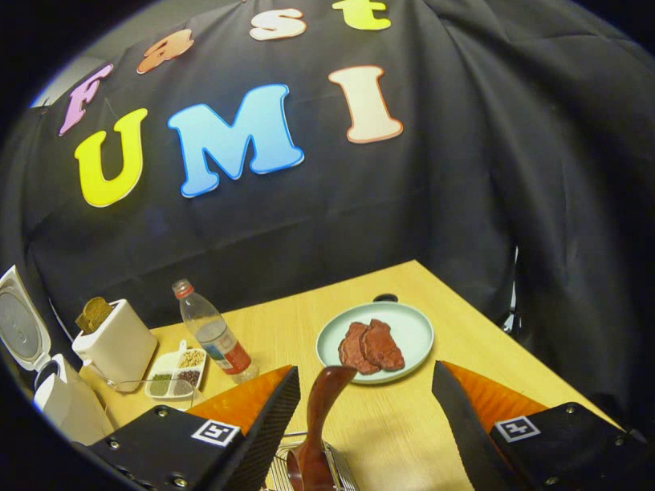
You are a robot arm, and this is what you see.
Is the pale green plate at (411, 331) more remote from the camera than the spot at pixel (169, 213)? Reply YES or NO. NO
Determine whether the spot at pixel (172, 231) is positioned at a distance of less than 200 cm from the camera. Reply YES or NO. YES
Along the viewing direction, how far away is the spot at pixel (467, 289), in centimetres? 72.9 cm
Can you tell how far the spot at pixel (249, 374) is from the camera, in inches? 15.8 in
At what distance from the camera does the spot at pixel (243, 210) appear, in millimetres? 707 mm
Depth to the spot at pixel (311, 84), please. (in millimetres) 640 mm
